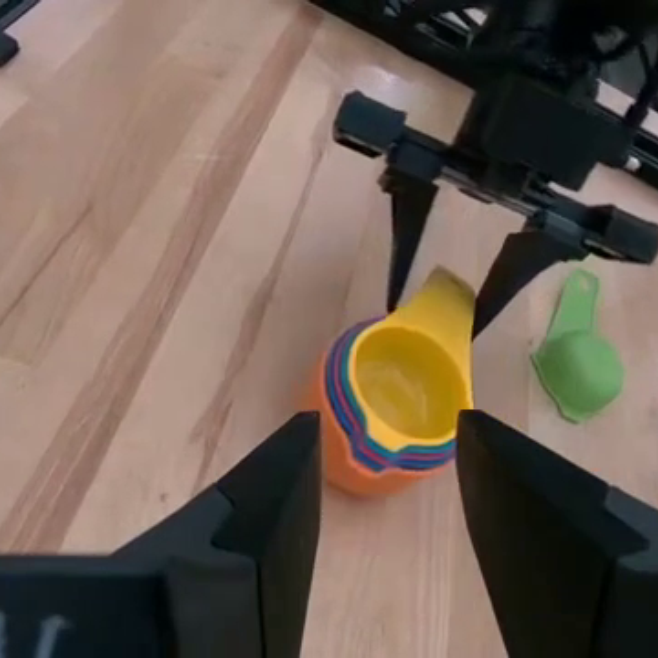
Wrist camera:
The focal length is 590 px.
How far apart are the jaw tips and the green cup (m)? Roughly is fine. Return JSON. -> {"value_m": 0.32}
